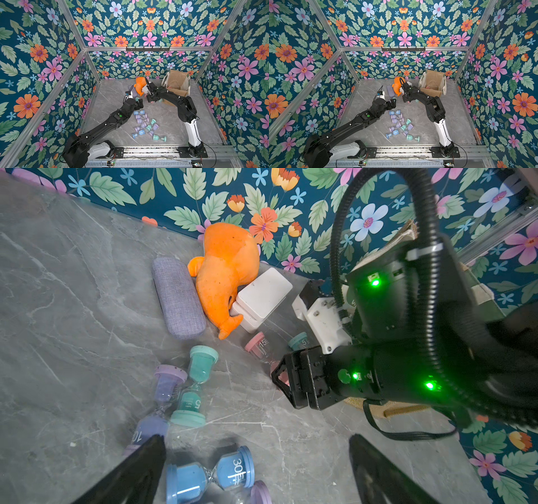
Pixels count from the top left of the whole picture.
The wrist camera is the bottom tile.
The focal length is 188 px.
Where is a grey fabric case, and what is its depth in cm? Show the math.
Pixel: (178, 299)
Opposite edges: (160, 302), (196, 290)
Apparent span = sqrt((196 - 160)**2 + (302 - 290)**2) = 38 px
Real span ~ 6.0 cm
Distance = focal length * real span / apparent span = 188 * 6.0 / 38 = 29.7 cm
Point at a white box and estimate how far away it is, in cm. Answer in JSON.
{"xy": [262, 296], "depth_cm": 36.4}
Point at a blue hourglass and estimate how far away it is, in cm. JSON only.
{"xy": [210, 473], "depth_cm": 22.8}
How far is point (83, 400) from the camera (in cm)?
22.6
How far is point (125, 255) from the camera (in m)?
0.345
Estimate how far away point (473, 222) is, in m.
0.493
